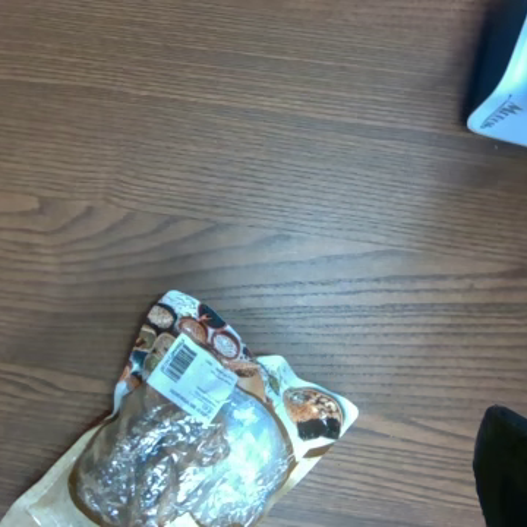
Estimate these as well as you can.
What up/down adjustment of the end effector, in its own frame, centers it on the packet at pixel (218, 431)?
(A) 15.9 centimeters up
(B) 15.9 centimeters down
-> (B)
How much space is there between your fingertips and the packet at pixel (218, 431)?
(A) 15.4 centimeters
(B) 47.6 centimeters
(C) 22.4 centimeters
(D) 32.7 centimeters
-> (C)
